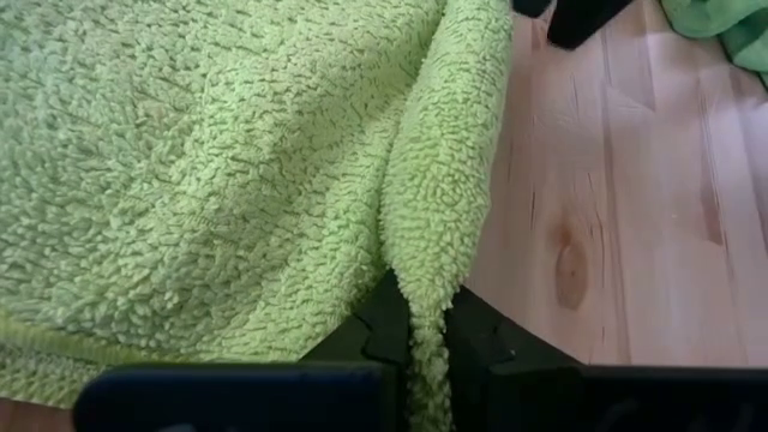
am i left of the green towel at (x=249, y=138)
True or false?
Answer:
False
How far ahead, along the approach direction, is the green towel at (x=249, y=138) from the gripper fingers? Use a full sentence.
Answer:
Only counting the approach direction, the green towel at (x=249, y=138) is forward of the fingertip plane by 10mm.
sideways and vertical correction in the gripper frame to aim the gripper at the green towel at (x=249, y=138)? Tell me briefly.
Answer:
It's 48mm left and 40mm up in the gripper's frame.
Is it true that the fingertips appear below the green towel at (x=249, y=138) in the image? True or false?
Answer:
True.
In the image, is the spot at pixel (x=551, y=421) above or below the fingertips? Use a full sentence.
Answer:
In the image, the spot at pixel (x=551, y=421) is below the fingertips.
